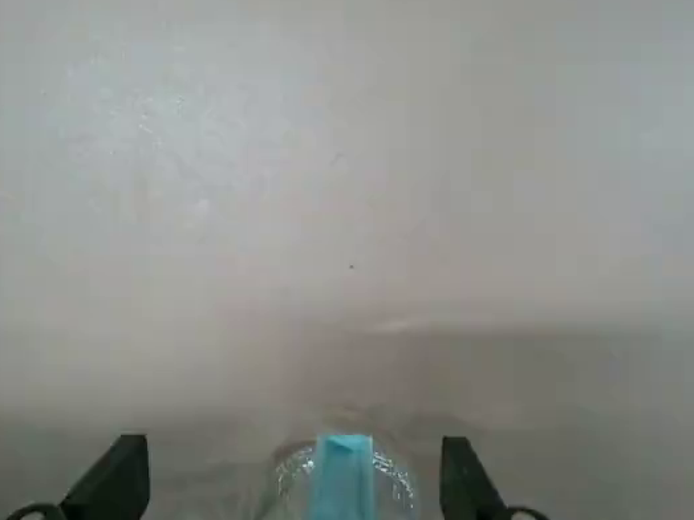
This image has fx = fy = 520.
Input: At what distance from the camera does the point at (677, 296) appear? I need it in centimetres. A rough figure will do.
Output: I'd estimate 24 centimetres.
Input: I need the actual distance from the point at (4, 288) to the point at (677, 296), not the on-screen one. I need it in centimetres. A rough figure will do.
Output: Close to 32 centimetres.
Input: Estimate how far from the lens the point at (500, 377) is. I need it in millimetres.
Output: Around 247 millimetres.
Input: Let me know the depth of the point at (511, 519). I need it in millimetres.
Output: Estimated at 98 millimetres.
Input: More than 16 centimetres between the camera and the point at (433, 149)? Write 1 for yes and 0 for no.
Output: 1
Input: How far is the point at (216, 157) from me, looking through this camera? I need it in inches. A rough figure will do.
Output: It's about 10 inches away.
